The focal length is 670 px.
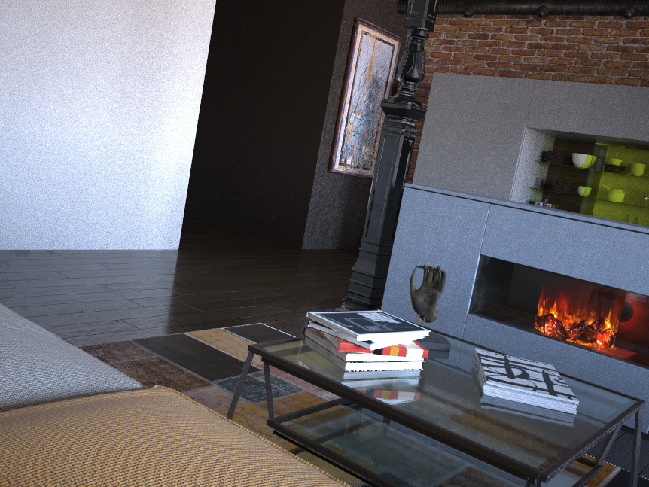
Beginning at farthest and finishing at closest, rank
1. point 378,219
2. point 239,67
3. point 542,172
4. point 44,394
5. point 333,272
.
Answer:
point 239,67, point 542,172, point 333,272, point 378,219, point 44,394

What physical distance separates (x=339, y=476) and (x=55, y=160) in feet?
10.2

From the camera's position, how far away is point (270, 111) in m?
6.61

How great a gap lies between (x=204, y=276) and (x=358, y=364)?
112 inches

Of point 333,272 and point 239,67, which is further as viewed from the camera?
point 239,67

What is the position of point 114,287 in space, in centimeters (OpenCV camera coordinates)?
(-115, 24, 363)

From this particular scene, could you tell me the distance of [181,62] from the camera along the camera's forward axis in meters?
4.80

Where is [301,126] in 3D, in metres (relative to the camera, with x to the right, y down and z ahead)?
(-0.22, -1.12, 6.37)

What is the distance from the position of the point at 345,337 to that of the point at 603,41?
5152 mm

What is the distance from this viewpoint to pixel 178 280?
410cm

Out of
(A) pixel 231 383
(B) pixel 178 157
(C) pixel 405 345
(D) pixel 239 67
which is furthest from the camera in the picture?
(D) pixel 239 67

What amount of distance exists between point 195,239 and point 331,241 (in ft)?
4.95

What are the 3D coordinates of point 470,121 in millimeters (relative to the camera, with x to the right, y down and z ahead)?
(1251, -1048, 5753)

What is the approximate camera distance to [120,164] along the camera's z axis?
181 inches

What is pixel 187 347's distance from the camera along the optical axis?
283 centimetres

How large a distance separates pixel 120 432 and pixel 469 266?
2.43m

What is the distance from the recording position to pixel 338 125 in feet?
20.7

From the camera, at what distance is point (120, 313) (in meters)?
3.18

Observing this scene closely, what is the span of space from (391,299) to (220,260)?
1.87 m

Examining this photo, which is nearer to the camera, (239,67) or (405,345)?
(405,345)

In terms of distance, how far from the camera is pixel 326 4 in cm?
620

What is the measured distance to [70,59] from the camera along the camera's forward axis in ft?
13.6
